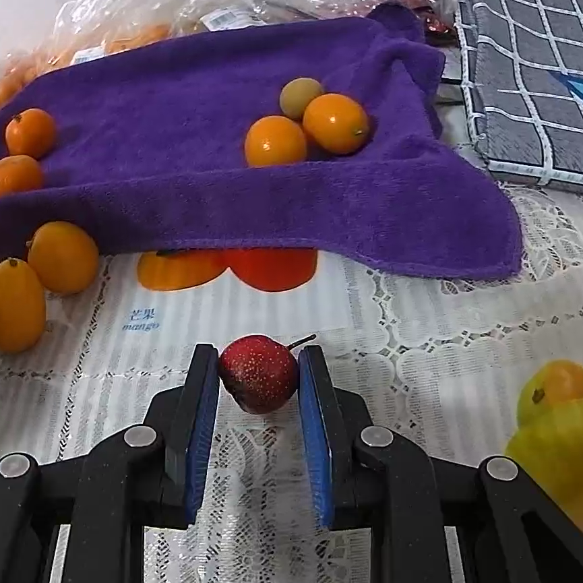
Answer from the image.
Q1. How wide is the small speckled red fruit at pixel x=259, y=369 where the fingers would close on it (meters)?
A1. about 0.021 m

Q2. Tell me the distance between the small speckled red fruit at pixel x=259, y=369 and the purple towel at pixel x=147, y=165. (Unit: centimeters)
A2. about 16.9 cm

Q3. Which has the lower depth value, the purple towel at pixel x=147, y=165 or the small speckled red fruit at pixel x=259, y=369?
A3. the small speckled red fruit

